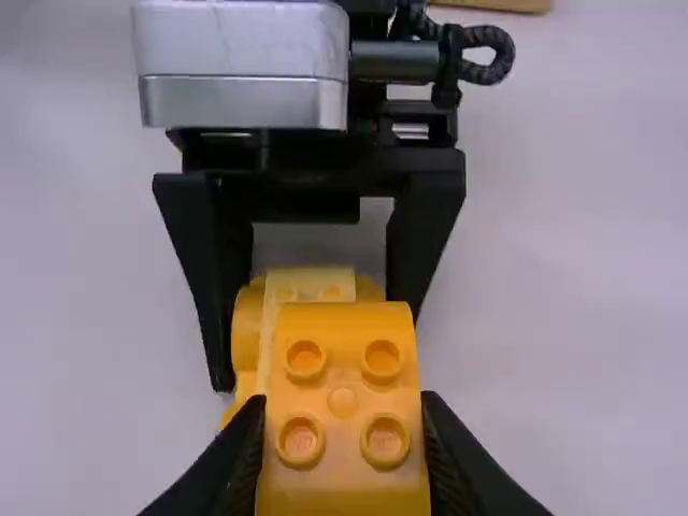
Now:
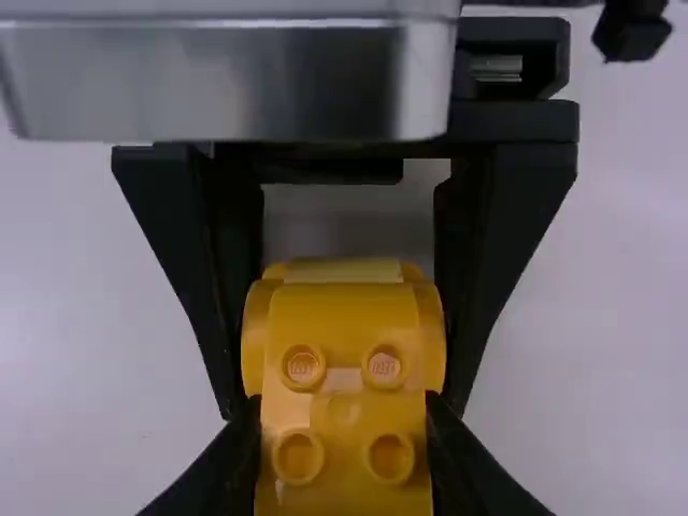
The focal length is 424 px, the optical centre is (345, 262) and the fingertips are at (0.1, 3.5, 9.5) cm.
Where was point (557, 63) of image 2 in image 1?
[448, 127]
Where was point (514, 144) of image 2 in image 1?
[423, 174]
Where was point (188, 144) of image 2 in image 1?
[206, 173]
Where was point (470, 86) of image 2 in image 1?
[392, 138]
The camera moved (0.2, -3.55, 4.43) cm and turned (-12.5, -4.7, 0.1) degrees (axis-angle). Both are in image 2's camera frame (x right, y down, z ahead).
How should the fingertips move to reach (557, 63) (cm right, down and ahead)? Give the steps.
Match in image 1: (448, 127)
Lens distortion: small
Without the rotation = (448, 127) rotated by (12.5, 4.7, -0.1) degrees = (498, 10)
Parallax in x = 498 - 557 = -59 px
Pixels from centre = 498 - 345 = 153 px
Depth = (focal length * move right - pixels from centre * move ahead) / parallax = (424 * 0.2 - 153 * 4.43) / (-59) = (84.8 - 677.79) / (-59) = -592.99 / (-59) = 10.1 cm
Right of the camera = (x - centre x) * depth / focal length = (557 - 345) * 10.1 / 424 = 5.0 cm
Down from the camera = (y - centre y) * depth / focal length = (63 - 262) * 10.1 / 424 = -4.7 cm
From the fingertips = (right, down, depth) - fingertips = (5.0, -4.7, 10.1) - (0.1, 3.5, 9.5) = (4.9, -8.2, 0.6) cm
Between the fingers? no
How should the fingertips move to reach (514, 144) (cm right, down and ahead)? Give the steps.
Match in image 1: (423, 174)
Lens distortion: small
Without the rotation = (423, 174) rotated by (12.5, 4.7, -0.1) degrees = (467, 68)
Parallax in y = 68 - 144 = -76 px
Pixels from centre = 68 - 262 = -194 px
Depth = (focal length * move down - pixels from centre * move ahead) / parallax = (424 * (-3.55) - (-194) * 4.43) / (-76) = (-1505.2 - (-859.42)) / (-76) = -645.78 / (-76) = 8.5 cm
Right of the camera = (x - centre x) * depth / focal length = (514 - 345) * 8.5 / 424 = 3.4 cm
Down from the camera = (y - centre y) * depth / focal length = (144 - 262) * 8.5 / 424 = -2.4 cm
From the fingertips = (right, down, depth) - fingertips = (3.4, -2.4, 8.5) - (0.1, 3.5, 9.5) = (3.3, -5.9, -1.0) cm
Between the fingers? no
